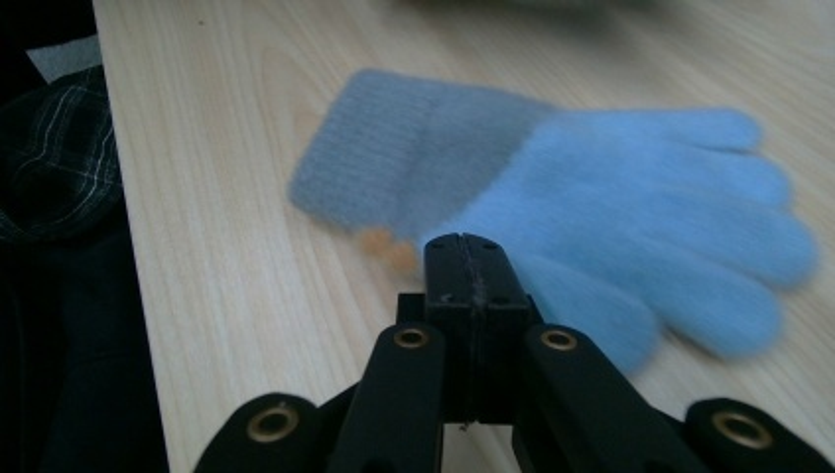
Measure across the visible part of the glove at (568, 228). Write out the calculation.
Real span ≈ 14.0 cm
Opposite edges: (292, 198), (815, 255)
Span in pixels = √((815 − 292)² + (255 − 198)²) = 526 px
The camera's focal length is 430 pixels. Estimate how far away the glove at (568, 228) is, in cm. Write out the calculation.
Distance = focal length × real span / span in pixels = 430 × 14.0 / 526 = 11.4 cm
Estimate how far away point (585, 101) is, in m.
0.144
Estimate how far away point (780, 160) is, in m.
0.125
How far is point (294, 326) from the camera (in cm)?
12.2
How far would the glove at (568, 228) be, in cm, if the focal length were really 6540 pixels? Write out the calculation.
Distance = focal length × real span / span in pixels = 6540 × 14.0 / 526 = 174.1 cm
